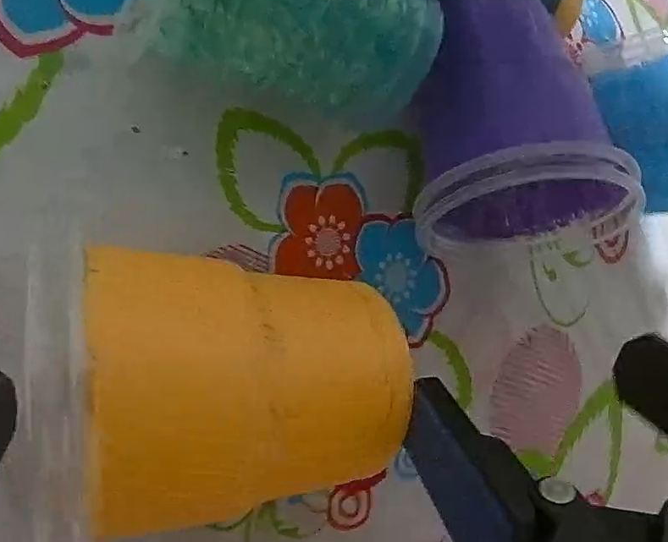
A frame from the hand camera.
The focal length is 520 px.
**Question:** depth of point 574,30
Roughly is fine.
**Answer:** Around 24 cm

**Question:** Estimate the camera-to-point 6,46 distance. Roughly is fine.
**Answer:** Around 13 cm

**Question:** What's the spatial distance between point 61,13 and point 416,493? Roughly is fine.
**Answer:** Around 21 cm

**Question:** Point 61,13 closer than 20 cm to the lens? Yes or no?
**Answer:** Yes

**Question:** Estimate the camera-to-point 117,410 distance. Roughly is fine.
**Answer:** Around 8 cm

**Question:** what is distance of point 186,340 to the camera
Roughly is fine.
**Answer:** Around 9 cm

